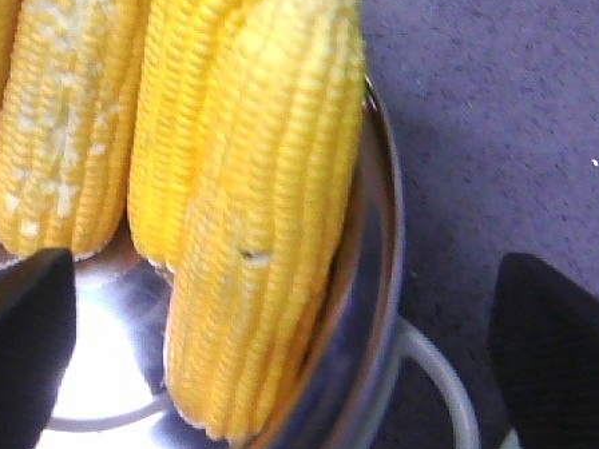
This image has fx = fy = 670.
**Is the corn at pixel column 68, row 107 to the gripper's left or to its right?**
Left

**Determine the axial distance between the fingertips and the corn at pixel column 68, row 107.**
0.120 m

